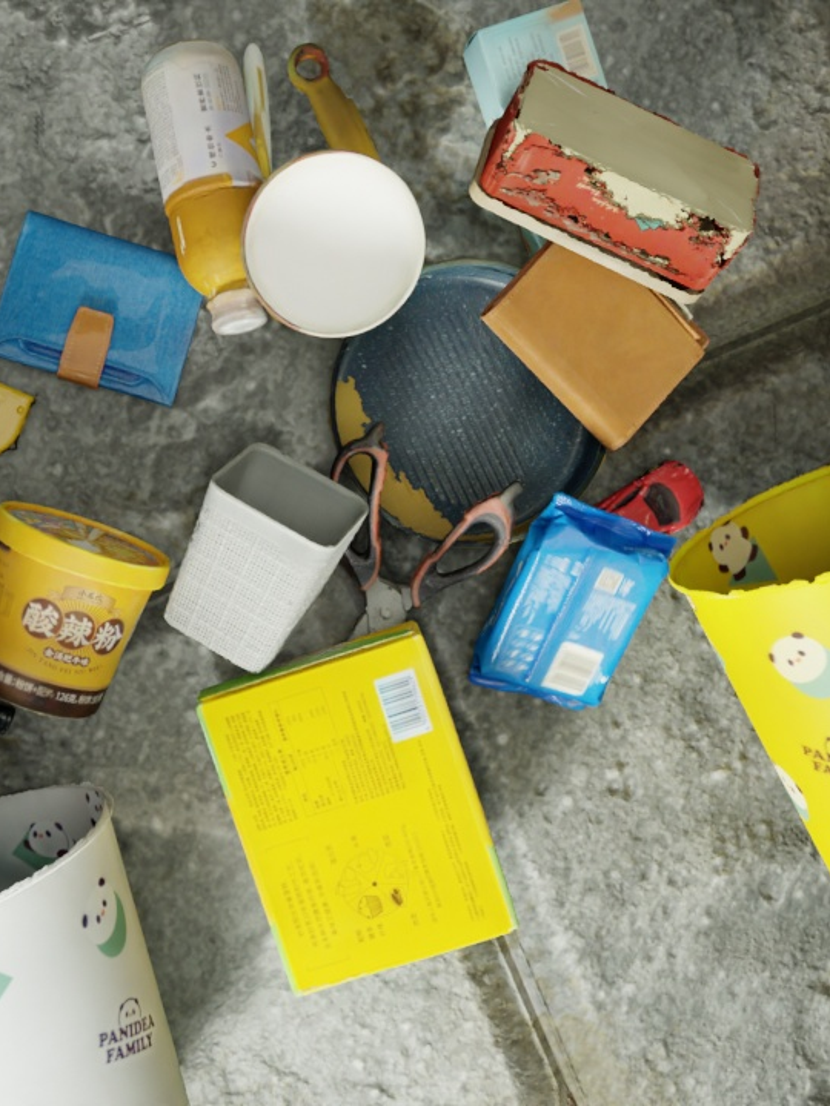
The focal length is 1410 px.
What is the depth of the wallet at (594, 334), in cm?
94.3
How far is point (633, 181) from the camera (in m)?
0.851
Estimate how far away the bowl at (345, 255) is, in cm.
89.2
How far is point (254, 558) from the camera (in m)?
0.879
